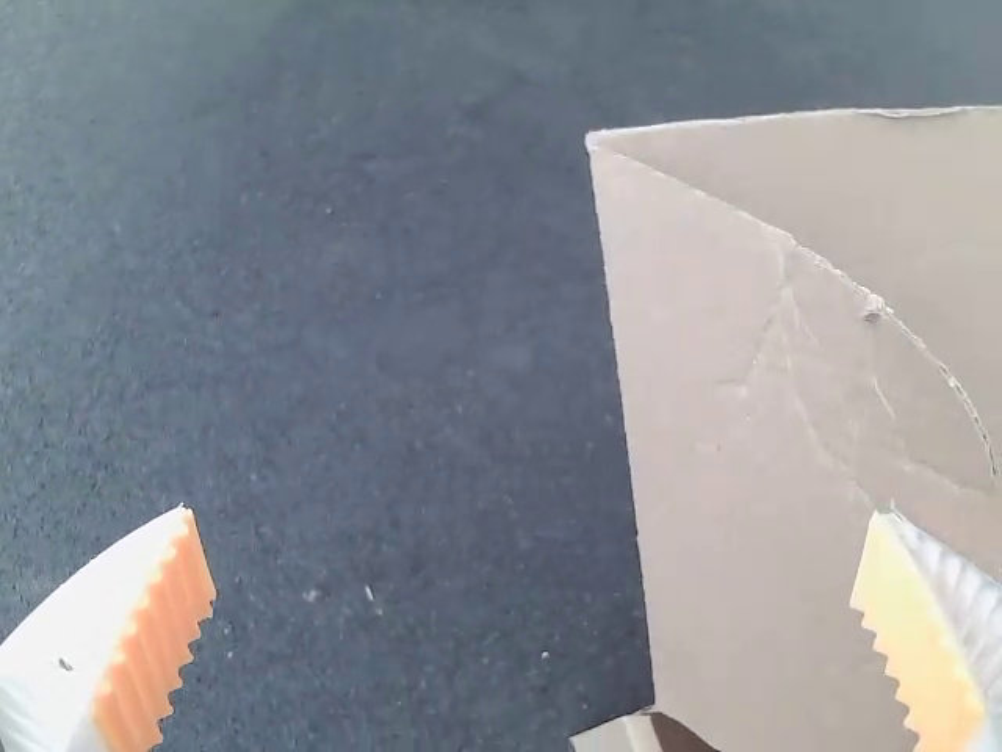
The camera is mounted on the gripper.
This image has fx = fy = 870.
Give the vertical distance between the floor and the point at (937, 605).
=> around 18.4 cm
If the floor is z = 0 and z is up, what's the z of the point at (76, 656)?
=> around 17.9 cm
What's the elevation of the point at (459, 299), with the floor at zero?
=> around 0.0 cm
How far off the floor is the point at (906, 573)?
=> around 17.6 cm
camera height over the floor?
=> around 27.9 cm
